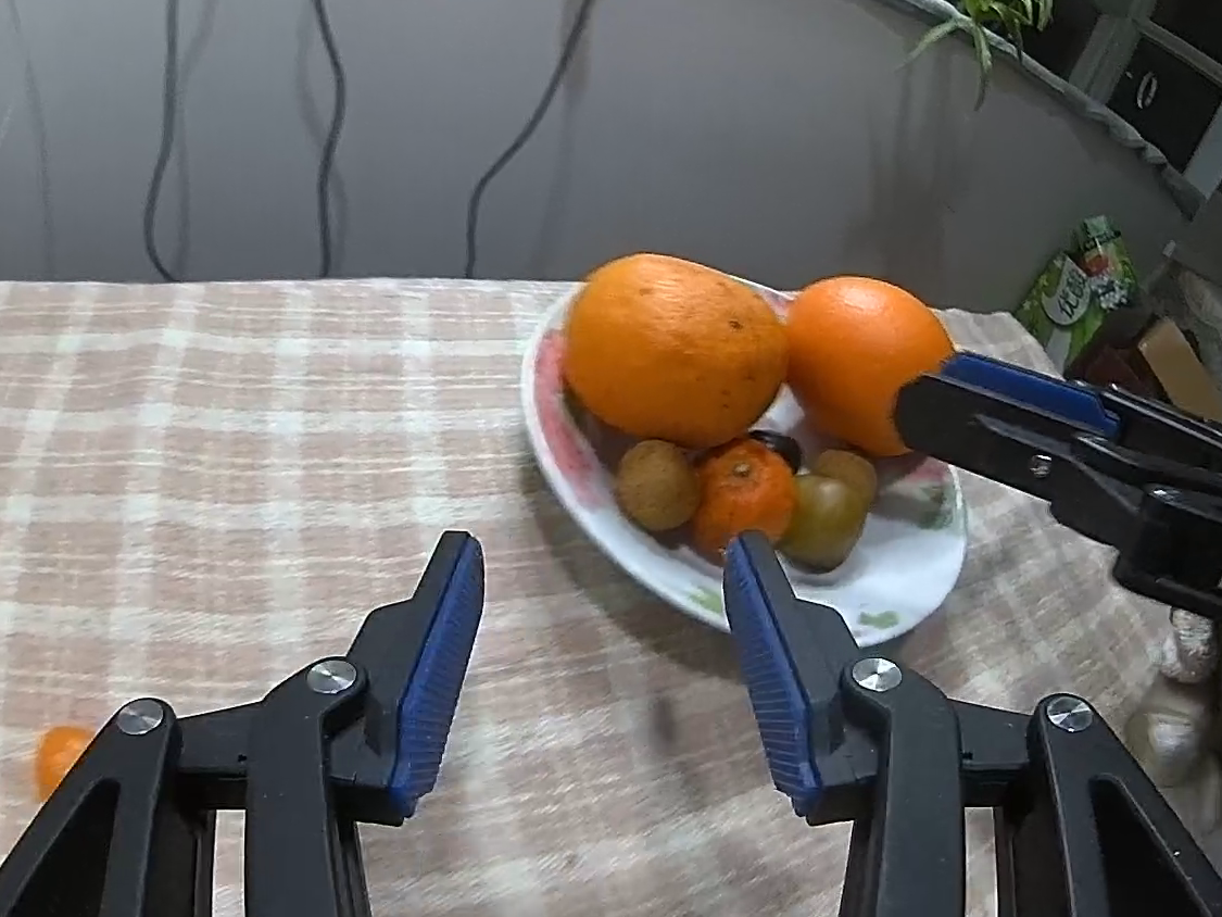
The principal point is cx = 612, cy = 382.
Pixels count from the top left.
**Question:** How is the mandarin positioned relative to the camera? Give its x, y, z in m, where the axes are x right, y down, z forward.
**Answer:** [0.043, 0.039, 0.200]

**Question:** With the camera at the origin and axes x right, y down, z forward, what are the coordinates of the brown kiwi in m?
**Answer:** [0.015, 0.032, 0.190]

